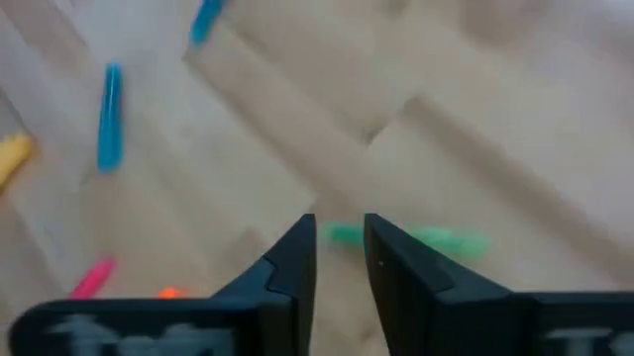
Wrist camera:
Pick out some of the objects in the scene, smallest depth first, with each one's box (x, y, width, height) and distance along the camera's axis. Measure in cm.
- green marker: [322, 222, 168, 38]; 17.2 cm
- pink marker: [69, 256, 47, 44]; 22.8 cm
- blue marker: [97, 63, 26, 111]; 24.5 cm

